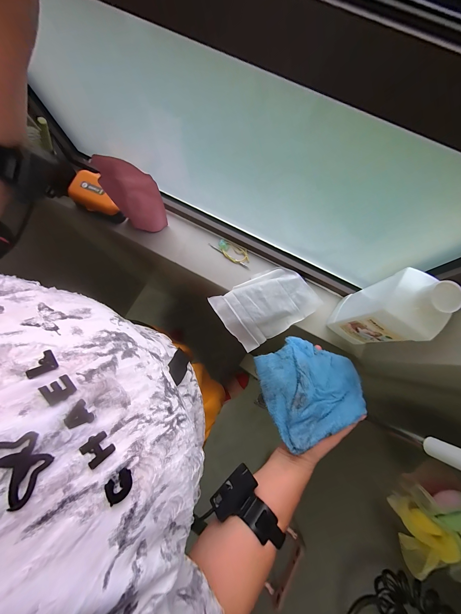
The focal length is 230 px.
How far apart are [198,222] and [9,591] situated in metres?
0.53

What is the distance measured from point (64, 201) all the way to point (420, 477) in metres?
0.92

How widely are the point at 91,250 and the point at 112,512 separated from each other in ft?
3.93

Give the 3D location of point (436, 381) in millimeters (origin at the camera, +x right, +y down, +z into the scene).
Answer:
(342, 124, 390)

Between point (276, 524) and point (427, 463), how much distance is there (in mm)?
300

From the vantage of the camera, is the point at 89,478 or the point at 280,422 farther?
the point at 280,422

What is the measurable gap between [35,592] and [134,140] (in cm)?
62.6

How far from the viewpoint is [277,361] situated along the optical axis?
0.41 metres

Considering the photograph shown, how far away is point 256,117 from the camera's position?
0.45 metres

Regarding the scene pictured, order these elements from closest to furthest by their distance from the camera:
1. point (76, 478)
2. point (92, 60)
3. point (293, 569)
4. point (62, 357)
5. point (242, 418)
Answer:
point (76, 478) < point (62, 357) < point (92, 60) < point (293, 569) < point (242, 418)

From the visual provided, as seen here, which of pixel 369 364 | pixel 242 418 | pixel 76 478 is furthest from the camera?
pixel 242 418

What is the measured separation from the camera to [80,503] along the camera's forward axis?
152 mm

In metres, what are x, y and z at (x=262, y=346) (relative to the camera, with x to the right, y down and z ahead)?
(0.071, 0.088, 0.520)

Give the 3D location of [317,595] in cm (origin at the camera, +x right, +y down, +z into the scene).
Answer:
(26.3, 87.5, 70.9)

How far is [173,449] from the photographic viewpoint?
0.712ft

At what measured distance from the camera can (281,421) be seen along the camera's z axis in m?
0.39

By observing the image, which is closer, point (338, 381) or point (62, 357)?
point (62, 357)

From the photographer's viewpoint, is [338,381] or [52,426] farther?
[338,381]

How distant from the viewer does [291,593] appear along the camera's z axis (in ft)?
2.58

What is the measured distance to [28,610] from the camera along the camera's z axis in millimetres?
113

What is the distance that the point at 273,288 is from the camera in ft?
1.64

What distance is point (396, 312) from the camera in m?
0.32
